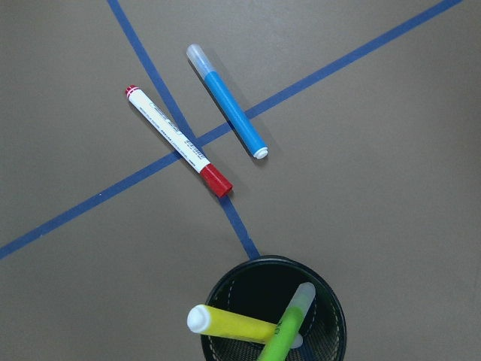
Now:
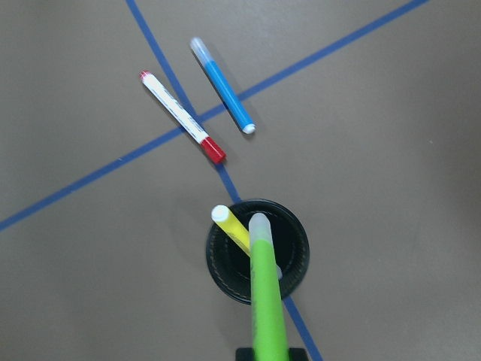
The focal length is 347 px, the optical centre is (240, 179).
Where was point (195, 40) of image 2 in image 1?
[193, 47]
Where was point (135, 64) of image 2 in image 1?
[120, 78]
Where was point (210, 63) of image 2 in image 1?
[211, 74]
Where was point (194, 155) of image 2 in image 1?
[192, 186]
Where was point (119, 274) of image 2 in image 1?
[99, 341]
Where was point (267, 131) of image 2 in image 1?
[282, 155]
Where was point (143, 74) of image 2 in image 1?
[130, 89]
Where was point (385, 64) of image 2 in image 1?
[426, 70]
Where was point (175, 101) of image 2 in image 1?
[168, 121]
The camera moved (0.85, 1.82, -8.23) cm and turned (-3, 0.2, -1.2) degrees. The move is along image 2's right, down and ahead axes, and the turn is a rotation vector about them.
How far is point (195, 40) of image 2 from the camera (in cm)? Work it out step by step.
Same point in image 1: (193, 47)
Lens distortion: small
Corrected for the turn = (193, 47) rotated by (3, -0.2, 1.2) degrees = (194, 25)
Disparity in y = 25 - 40 = -15 px
Pixels from centre = 25 - 179 = -154 px
Depth = (focal length × move down - pixels from centre × move ahead) / disparity = (347 × 1.82 - (-154) × (-8.23)) / (-15) = (631.54 - 1267.42) / (-15) = -635.88 / (-15) = 42.4 cm
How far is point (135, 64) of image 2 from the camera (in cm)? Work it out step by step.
Same point in image 1: (120, 78)
Lens distortion: small
Corrected for the turn = (120, 78) rotated by (3, -0.2, 1.2) degrees = (119, 55)
Disparity in x = 119 - 135 = -16 px
Pixels from centre = 119 - 240 = -121 px
Depth = (focal length × move right - pixels from centre × move ahead) / disparity = (347 × 0.85 - (-121) × (-8.23)) / (-16) = (294.95 - 995.83) / (-16) = -700.88 / (-16) = 43.8 cm
